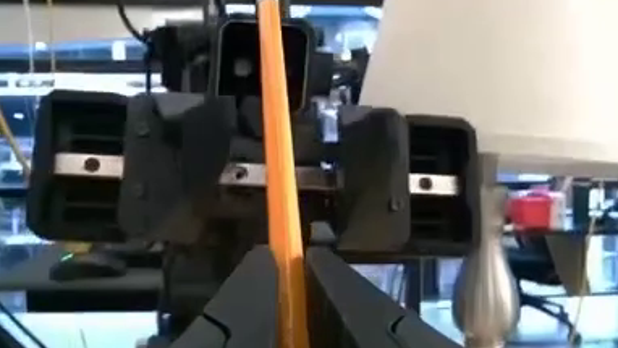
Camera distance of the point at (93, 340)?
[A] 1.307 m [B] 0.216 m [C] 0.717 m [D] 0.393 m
C

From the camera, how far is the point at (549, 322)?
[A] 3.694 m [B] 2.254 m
A

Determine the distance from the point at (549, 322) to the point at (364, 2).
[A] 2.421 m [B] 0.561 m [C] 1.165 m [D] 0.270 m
A

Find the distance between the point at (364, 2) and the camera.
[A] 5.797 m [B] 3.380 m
B

